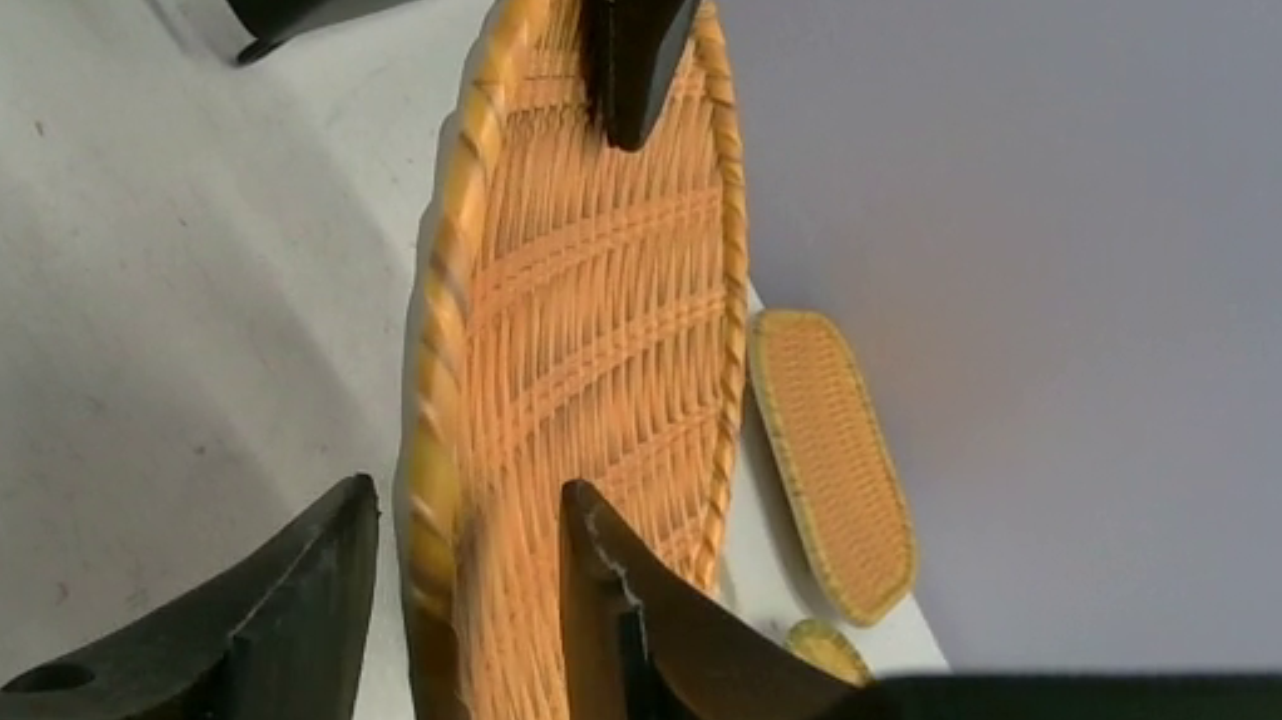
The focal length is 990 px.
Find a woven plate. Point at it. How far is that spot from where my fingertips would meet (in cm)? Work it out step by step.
Where the fingertips would meet: at (463, 502), depth ≈ 14.9 cm
Woven plate: at (836, 467), depth ≈ 66.0 cm
Ahead = object depth − fingertip depth = 66.0 − 14.9 = 51.1 cm
Right of the fingertips ≈ 22.9 cm
Down from the fingertips ≈ 3.4 cm
Total distance = √(ahead² + right² + down²) = √(51.1² + 22.9² + 3.4²) = 56.1 cm
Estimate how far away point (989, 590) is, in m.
0.75
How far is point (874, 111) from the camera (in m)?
0.62
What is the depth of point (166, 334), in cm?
27.1
